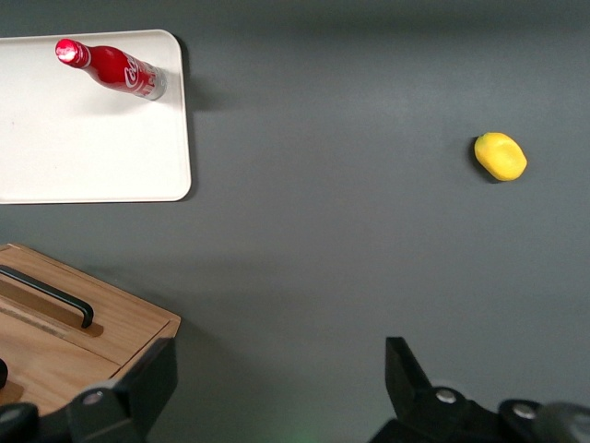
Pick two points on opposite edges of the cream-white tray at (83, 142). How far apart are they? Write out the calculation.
Real span ≈ 26.9 cm
Opposite edges: (92, 34), (95, 201)
Span in pixels = √((95 − 92)² + (201 − 34)²) = 167 px
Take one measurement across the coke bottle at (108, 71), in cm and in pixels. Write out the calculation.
Real span ≈ 5.0 cm
Opposite edges: (102, 85), (119, 50)
Span in pixels = √((119 − 102)² + (85 − 50)²) = 39 px
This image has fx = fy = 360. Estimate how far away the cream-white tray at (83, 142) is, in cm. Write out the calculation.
Depth = focal length × real span ÷ span in pixels = 360 × 26.9 ÷ 167 = 58.0 cm
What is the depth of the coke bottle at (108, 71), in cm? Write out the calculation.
Depth = focal length × real span ÷ span in pixels = 360 × 5.0 ÷ 39 = 46.2 cm
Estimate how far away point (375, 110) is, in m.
0.55
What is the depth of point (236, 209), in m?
0.60
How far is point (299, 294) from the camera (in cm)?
61.5
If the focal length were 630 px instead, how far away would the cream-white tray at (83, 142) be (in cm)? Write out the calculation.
Depth = focal length × real span ÷ span in pixels = 630 × 26.9 ÷ 167 = 101.5 cm
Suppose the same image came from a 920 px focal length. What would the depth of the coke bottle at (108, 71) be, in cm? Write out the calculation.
Depth = focal length × real span ÷ span in pixels = 920 × 5.0 ÷ 39 = 117.9 cm
